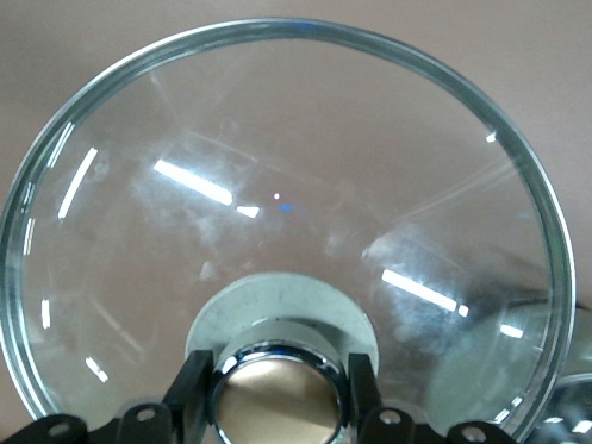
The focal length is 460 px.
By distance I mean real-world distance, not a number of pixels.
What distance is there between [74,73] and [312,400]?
43.8 cm

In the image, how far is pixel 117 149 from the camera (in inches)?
7.83

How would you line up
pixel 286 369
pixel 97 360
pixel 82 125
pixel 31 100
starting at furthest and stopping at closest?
pixel 31 100 > pixel 97 360 > pixel 82 125 > pixel 286 369

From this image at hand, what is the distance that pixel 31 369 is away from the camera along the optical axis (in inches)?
7.89

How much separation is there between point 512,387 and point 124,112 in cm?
20.9

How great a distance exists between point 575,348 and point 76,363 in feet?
1.362

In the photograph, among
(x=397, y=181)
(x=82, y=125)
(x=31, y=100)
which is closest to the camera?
(x=82, y=125)

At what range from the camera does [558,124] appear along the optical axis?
1.487 ft

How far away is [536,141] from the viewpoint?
0.459m

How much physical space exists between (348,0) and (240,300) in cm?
36.1

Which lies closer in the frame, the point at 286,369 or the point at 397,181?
the point at 286,369

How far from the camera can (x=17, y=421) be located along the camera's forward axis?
59.6 centimetres

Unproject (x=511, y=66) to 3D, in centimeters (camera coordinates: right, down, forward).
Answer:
(20.9, -15.1, 43.8)

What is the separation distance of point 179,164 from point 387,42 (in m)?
0.104

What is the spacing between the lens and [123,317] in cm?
22.8

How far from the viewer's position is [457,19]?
42.7 centimetres

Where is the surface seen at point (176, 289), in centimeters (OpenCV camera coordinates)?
(-6.0, 3.4, 23.5)

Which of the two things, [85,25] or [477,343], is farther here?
[85,25]

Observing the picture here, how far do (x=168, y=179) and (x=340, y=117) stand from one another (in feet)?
0.790

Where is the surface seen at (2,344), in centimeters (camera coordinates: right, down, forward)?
(-12.1, 5.1, 19.4)

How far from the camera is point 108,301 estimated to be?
0.224m

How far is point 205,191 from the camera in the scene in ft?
0.759

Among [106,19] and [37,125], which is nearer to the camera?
[106,19]
